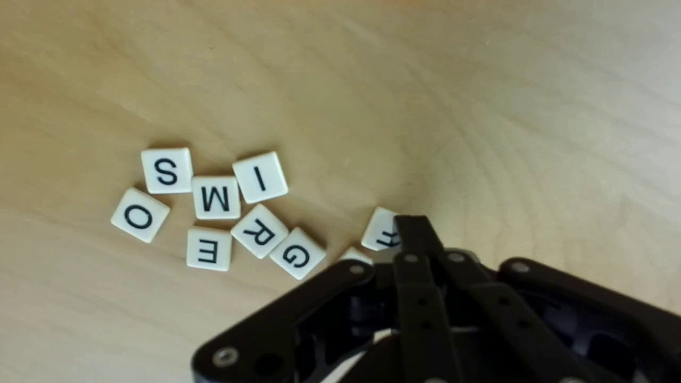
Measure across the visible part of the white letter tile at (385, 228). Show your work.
True span ≈ 1.9 cm
Opposite edges: (376, 251), (392, 211)
Span in pixels = √((392 - 376)² + (251 - 211)²) = 43 px
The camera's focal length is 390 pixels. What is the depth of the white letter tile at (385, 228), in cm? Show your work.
Depth = focal length × true span / span in pixels = 390 × 1.9 / 43 = 17.2 cm
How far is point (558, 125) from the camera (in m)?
0.16
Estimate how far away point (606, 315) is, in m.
0.10
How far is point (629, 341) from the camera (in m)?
0.10
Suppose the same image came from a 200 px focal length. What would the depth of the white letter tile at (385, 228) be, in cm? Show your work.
Depth = focal length × true span / span in pixels = 200 × 1.9 / 43 = 8.8 cm
